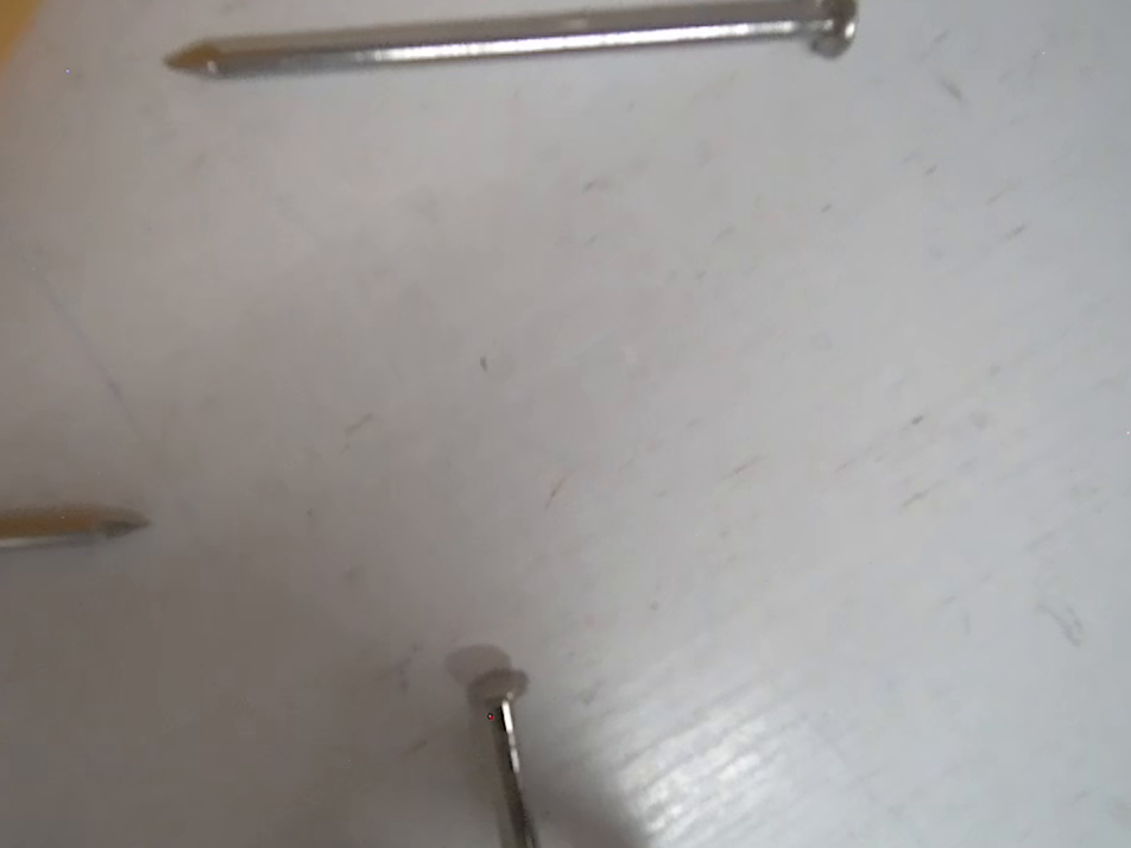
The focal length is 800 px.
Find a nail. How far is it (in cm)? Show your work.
Location: (808, 18)
Edge pixels: (203, 75), (856, 19)
Apparent span = sqrt((856 - 203)^2 + (75 - 19)^2) = 655 px
Physical span ≈ 7.3 cm
Distance = focal length * physical span / apparent span = 800 * 7.3 / 655 = 8.9 cm
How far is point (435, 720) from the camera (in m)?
0.095
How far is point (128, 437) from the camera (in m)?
0.085
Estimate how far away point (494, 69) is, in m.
0.087
